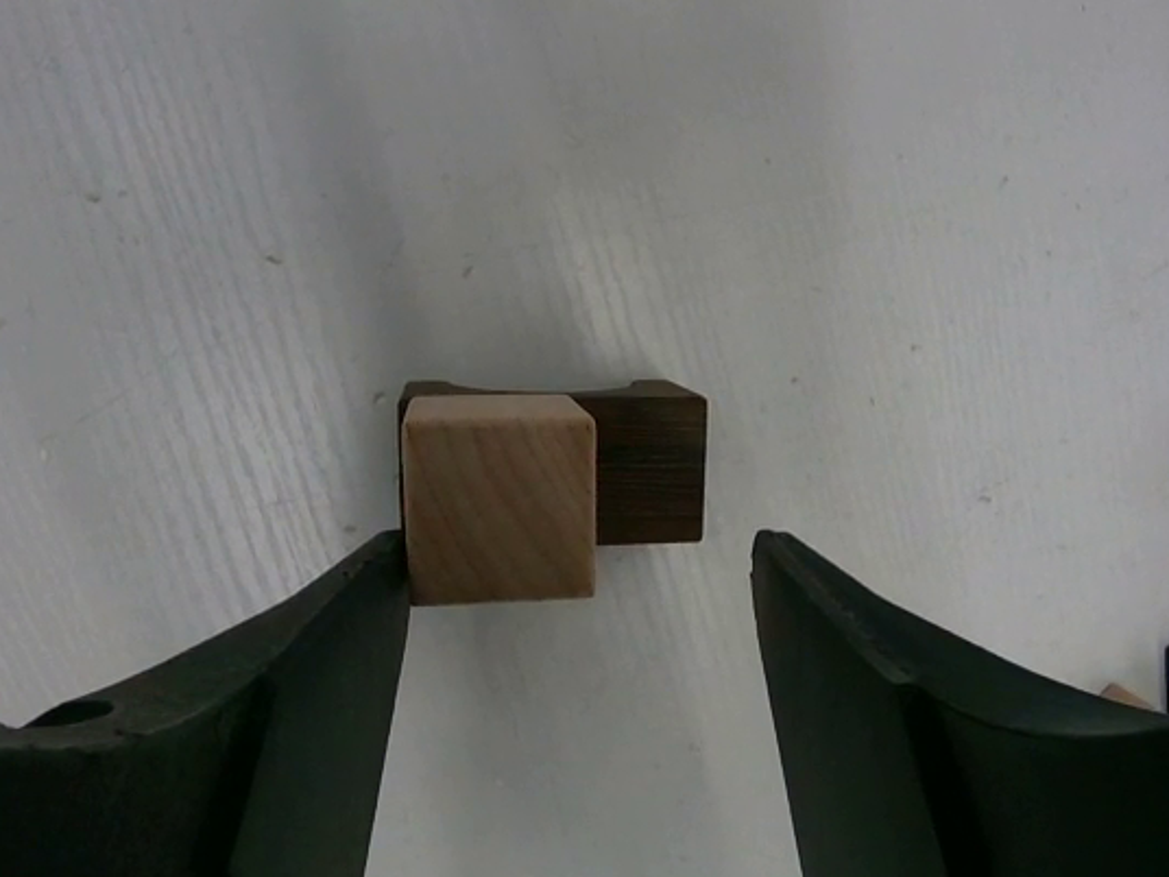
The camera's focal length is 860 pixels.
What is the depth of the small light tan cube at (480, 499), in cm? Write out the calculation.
Real size ≈ 2.9 cm
Endpoints: (404, 499), (594, 499)
Size in the image = 594 − 404 = 190 px
Distance = focal length × real size / size in the image = 860 × 2.9 / 190 = 13.1 cm
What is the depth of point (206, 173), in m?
0.17
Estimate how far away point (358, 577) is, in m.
0.12
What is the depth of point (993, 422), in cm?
20.7
